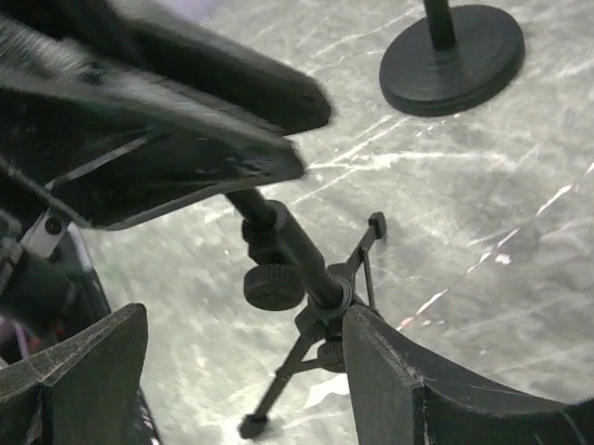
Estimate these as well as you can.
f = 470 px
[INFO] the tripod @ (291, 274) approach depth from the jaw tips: 0.02 m
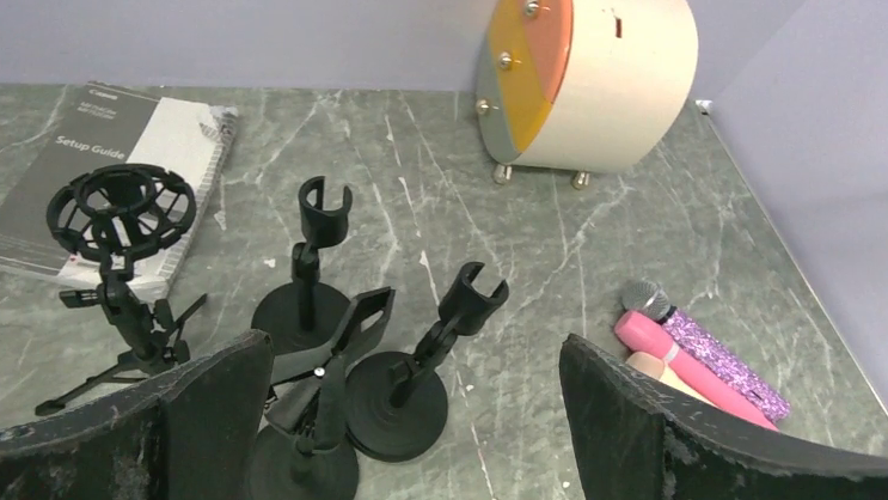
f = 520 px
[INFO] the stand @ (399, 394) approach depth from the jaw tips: 0.14 m
